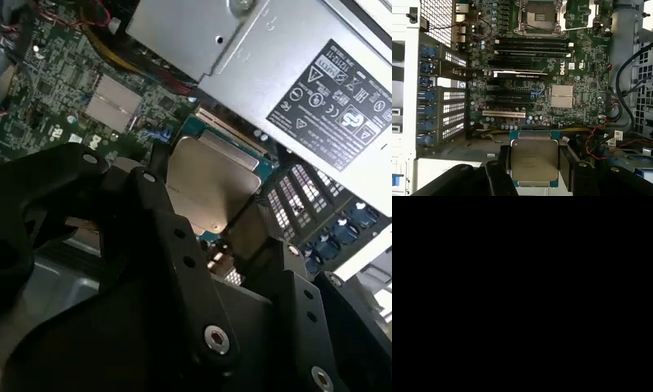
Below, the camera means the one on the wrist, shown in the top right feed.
Q: Quick one: depth of the cpu @ (534, 162) in inches?
A: around 6.1 inches
Q: How far does the green circuit board @ (577, 109) lie from the point of view of this shot in inches?
A: around 13.7 inches
Q: Depth of the point at (474, 122) from the viewer in inches?
A: around 14.0 inches
Q: Tell me: the point at (589, 76) or the point at (598, 145), which is nearer the camera?
A: the point at (598, 145)
Q: distance from camera to the point at (424, 76) in inches?
A: around 9.3 inches
